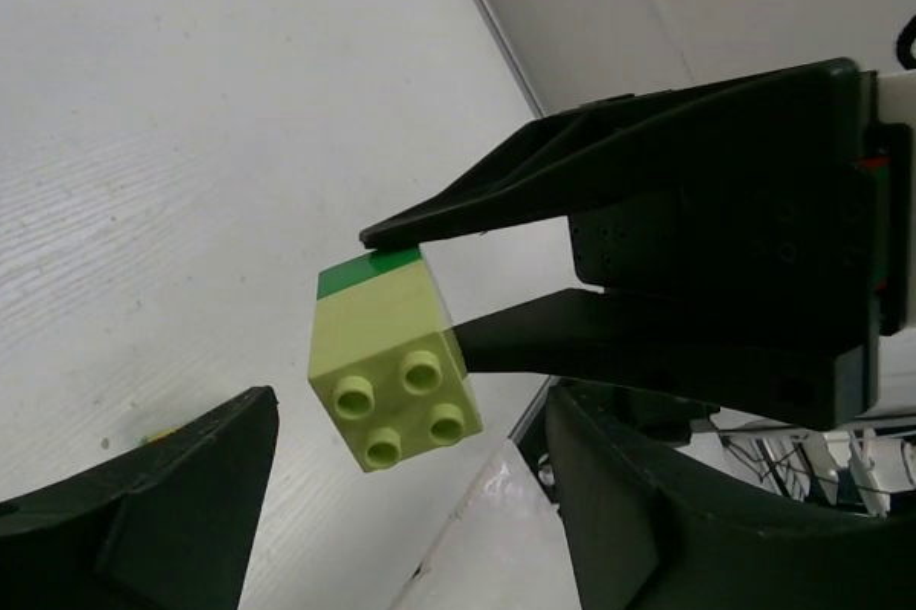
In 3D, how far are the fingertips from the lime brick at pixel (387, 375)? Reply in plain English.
Measured at the fingertips, my distance to the lime brick at pixel (387, 375) is 1.9 centimeters.
